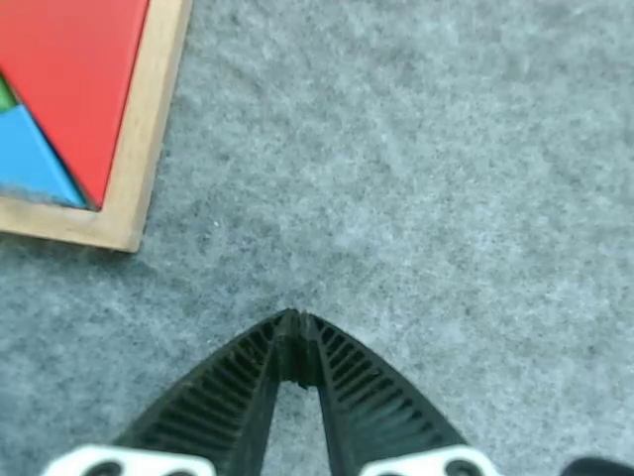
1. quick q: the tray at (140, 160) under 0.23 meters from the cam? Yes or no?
yes
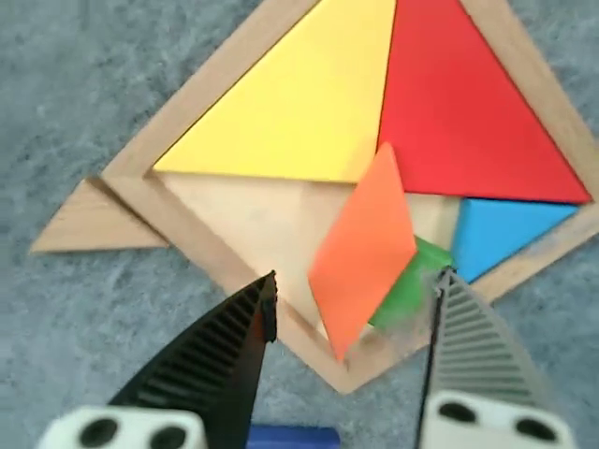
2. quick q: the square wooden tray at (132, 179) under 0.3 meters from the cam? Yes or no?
yes
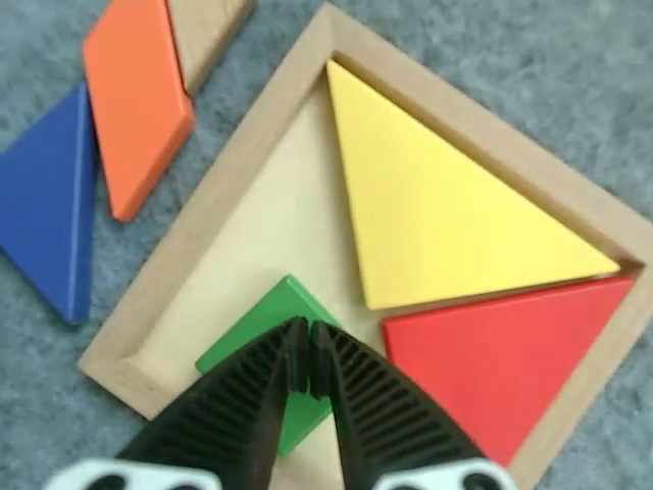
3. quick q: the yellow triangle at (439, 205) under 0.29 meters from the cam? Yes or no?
yes
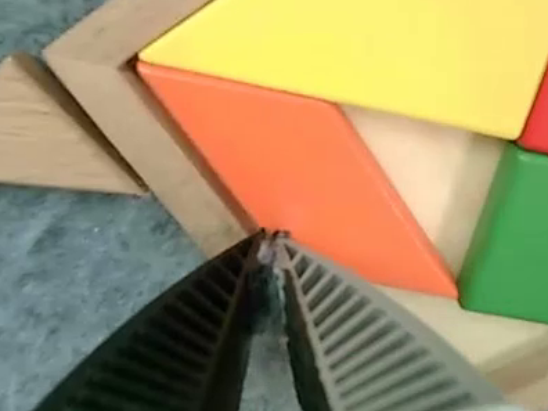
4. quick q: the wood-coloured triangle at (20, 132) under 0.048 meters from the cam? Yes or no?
no
